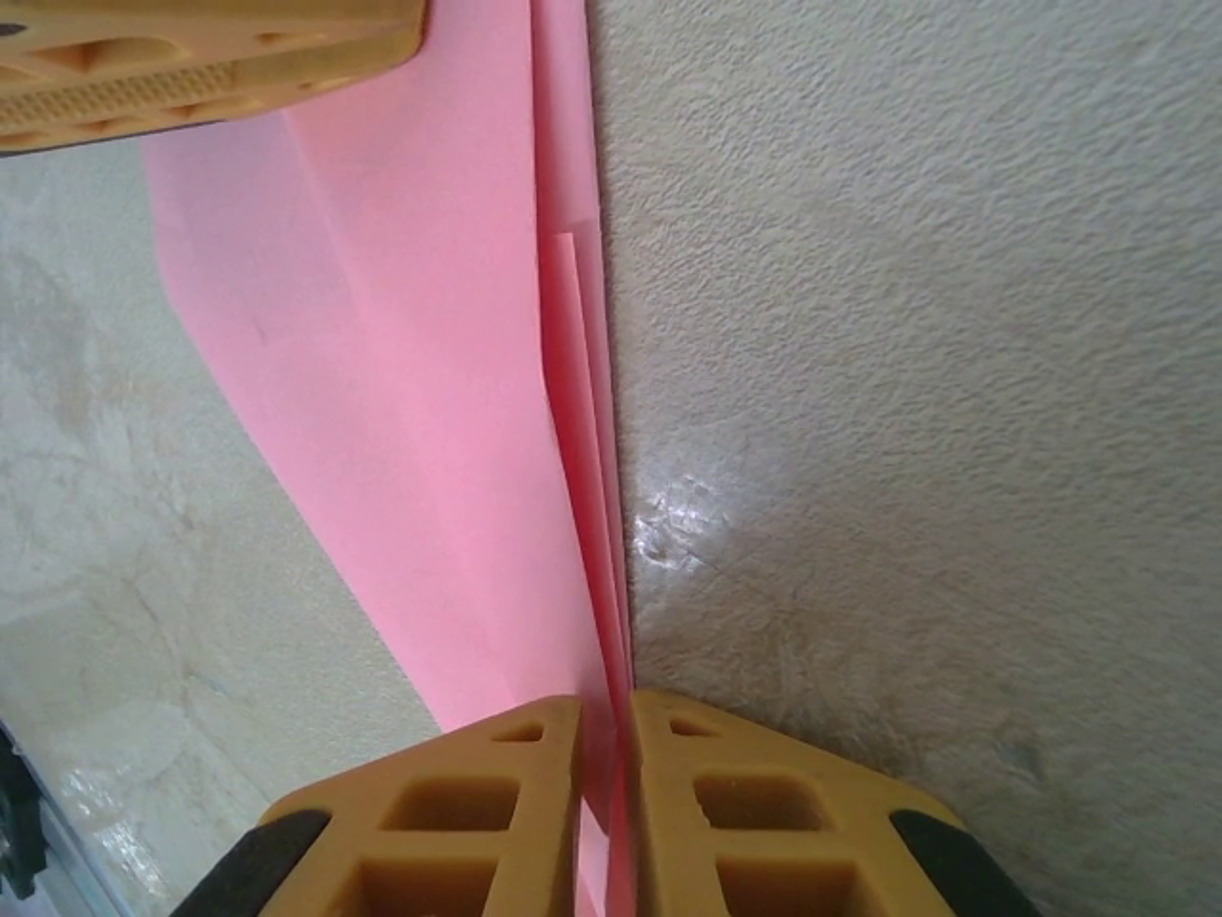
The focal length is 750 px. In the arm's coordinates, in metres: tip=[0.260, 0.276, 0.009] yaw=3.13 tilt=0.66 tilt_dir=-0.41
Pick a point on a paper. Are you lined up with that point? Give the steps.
Paper: at (388, 295)
Going straight down, the gripper lands at: (612, 725)
Offset right in the image ~ -0.037 m
Offset up in the image ~ 0.053 m
Image right, in the arm's axes = (cos(yaw), sin(yaw)) = (cos(3.13), sin(3.13)) = (-1.000, 0.012)
Image up, in the arm's axes = (-sin(yaw), cos(yaw)) = (-0.012, -1.000)
Move = offset right * image right + offset up * image up = -0.037 * (-1.000, 0.012) + 0.053 * (-0.012, -1.000) = (0.036, -0.053) m
New position = tip + move = (0.260, 0.276) + (0.036, -0.053) = (0.296, 0.223) m
Distance to move = sqrt(0.036**2 + (-0.053)**2) = 0.064 m
Lined up (within 0.02 m)? 0.064 >= 0.02, so no
